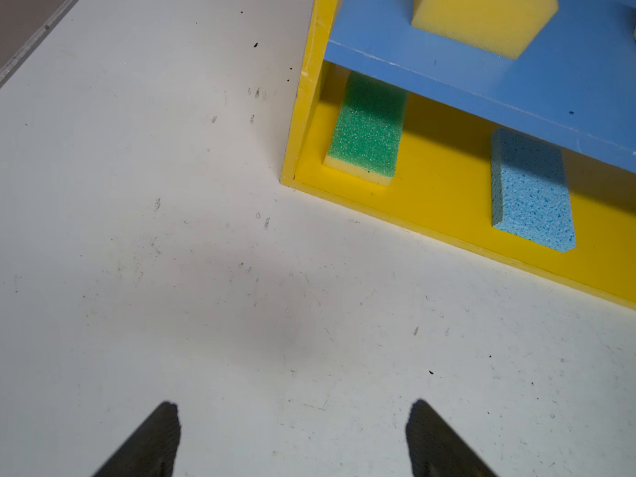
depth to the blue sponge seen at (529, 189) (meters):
0.34
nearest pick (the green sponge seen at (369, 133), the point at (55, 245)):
point at (55, 245)
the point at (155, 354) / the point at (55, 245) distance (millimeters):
119
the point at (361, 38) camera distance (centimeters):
18
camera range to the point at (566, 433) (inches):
11
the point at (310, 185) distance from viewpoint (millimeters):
295
